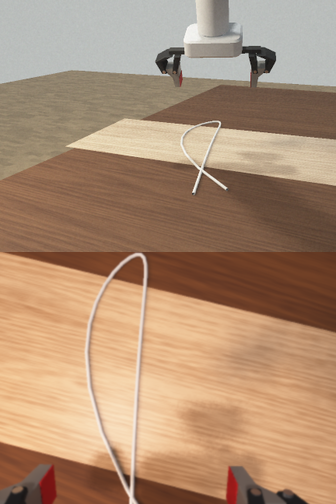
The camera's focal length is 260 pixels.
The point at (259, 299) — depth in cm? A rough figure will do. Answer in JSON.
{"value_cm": 30}
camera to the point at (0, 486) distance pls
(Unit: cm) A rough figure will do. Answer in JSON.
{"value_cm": 26}
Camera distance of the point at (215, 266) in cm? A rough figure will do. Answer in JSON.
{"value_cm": 31}
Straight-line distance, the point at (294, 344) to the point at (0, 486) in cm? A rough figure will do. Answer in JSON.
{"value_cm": 34}
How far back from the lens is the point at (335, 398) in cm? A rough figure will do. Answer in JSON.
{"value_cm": 29}
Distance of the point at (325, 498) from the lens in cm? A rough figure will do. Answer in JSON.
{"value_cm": 27}
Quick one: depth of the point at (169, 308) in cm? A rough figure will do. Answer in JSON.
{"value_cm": 30}
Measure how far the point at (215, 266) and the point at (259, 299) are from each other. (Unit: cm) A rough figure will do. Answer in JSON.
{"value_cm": 6}
